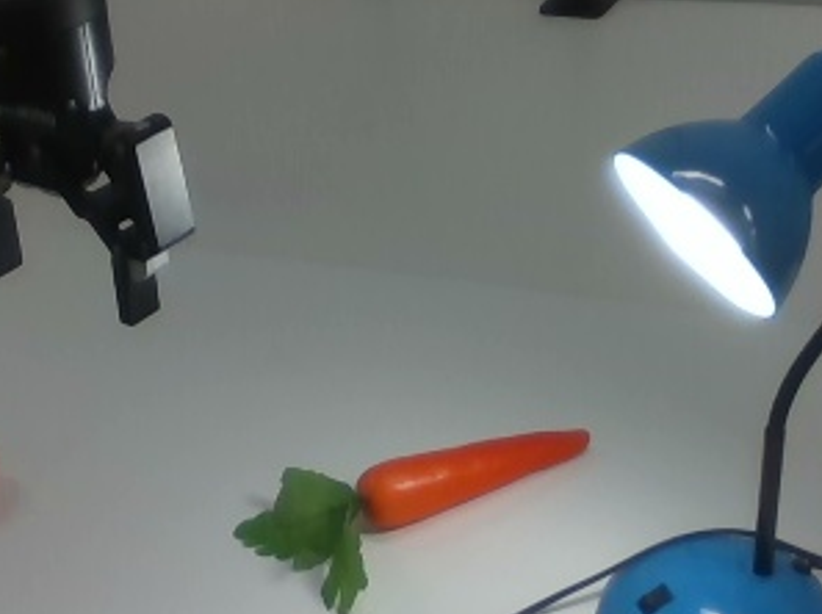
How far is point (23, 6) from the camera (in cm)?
70.9
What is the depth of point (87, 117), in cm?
74.4
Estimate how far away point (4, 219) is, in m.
0.833
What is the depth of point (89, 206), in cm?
75.7
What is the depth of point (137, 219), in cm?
74.9
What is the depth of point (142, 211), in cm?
74.4
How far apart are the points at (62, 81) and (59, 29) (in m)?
0.024
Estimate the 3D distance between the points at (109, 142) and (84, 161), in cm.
1.7
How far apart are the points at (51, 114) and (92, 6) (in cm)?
5.3
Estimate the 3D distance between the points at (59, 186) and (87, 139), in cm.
2.9
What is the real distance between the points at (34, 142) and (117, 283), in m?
0.075
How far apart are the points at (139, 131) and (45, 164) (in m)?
0.052
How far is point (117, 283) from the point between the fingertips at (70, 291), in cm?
5.2
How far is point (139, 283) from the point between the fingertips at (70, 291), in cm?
6.1
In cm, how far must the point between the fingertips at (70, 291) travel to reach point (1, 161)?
7.4
